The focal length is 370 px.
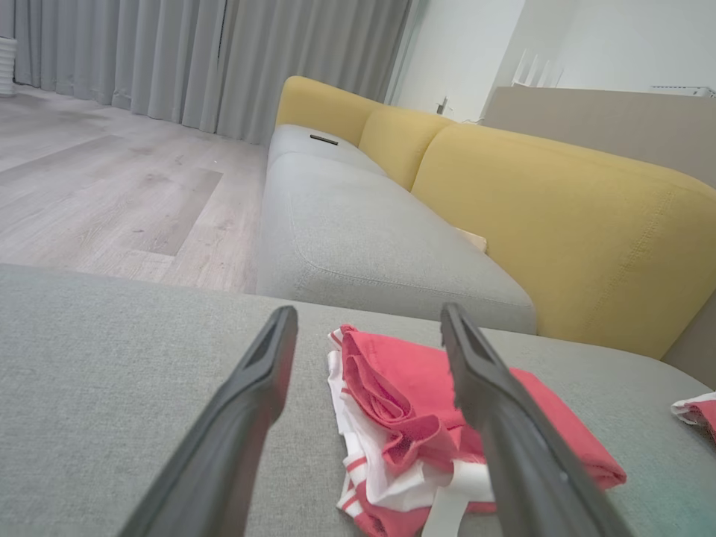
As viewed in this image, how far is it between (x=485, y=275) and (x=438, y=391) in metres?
0.584

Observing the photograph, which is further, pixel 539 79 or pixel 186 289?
pixel 539 79

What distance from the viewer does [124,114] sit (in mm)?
3002

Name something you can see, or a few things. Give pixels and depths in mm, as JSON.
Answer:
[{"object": "wooden floor", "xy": [38, 186], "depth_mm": 1337}, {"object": "yellow backrest", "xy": [560, 217], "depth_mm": 833}]

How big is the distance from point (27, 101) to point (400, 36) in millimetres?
2968

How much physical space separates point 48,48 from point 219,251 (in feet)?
10.061

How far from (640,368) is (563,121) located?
3.542 feet

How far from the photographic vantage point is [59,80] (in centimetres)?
299.9

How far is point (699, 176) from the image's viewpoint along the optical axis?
834 mm

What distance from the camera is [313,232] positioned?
0.720m

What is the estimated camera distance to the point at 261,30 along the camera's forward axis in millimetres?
3154

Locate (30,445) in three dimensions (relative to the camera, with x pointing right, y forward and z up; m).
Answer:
(-0.178, 0.189, -0.096)

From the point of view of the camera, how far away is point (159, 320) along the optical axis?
318 mm

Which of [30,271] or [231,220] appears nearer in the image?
[30,271]

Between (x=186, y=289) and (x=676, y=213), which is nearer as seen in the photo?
(x=186, y=289)

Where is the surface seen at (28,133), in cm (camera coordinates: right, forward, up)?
(-169.4, 186.5, 69.9)

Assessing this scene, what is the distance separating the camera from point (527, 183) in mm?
968

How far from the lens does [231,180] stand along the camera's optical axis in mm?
2165
